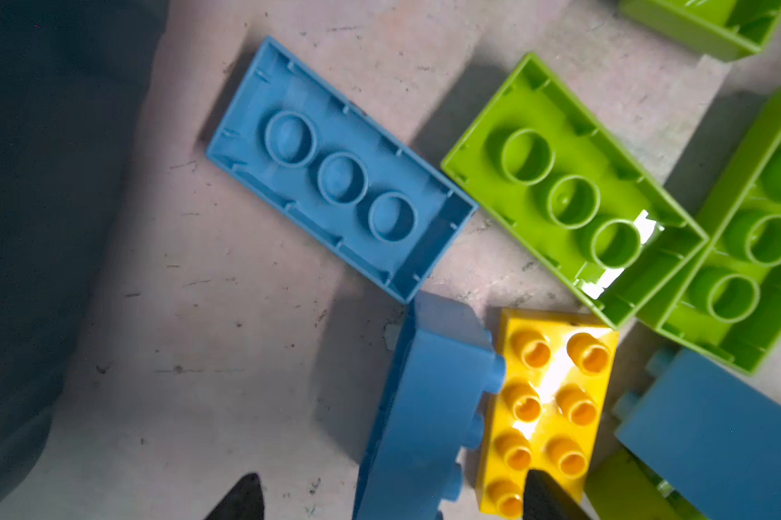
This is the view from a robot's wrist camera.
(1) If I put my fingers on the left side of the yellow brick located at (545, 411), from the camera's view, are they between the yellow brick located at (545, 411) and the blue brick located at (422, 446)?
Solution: yes
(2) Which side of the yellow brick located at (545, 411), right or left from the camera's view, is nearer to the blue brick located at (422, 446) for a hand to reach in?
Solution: left
